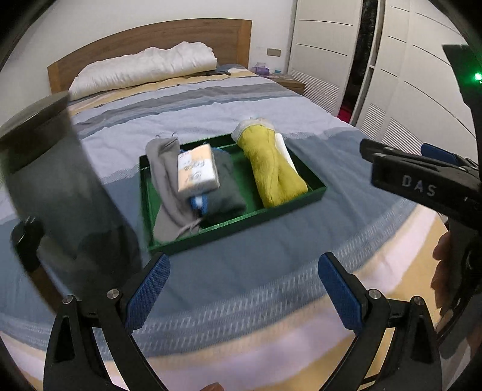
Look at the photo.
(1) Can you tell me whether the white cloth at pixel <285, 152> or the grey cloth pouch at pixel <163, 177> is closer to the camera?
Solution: grey cloth pouch
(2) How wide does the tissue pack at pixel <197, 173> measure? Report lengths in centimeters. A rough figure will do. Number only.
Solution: 5
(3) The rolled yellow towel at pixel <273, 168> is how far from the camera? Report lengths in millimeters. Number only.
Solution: 291
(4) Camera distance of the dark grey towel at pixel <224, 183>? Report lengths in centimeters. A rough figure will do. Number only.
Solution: 25
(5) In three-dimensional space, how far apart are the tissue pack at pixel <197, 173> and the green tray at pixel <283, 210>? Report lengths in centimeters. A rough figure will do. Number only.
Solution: 14
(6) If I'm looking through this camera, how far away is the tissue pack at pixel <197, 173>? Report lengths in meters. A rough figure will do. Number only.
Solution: 0.24
